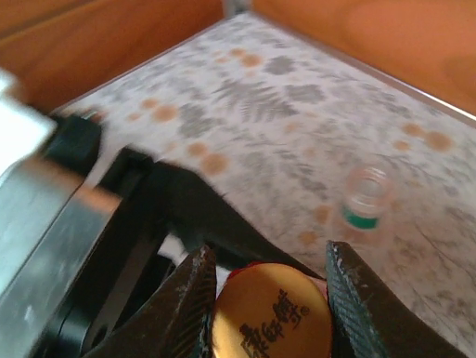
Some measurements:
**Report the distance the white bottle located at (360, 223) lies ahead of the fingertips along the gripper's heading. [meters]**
The fingertips would draw level with the white bottle located at (360, 223) after a forward move of 0.176 meters.

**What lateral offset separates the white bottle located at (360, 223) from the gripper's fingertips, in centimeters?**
The lateral move that lines the hand up with the white bottle located at (360, 223) is 8.3 centimeters to the right.

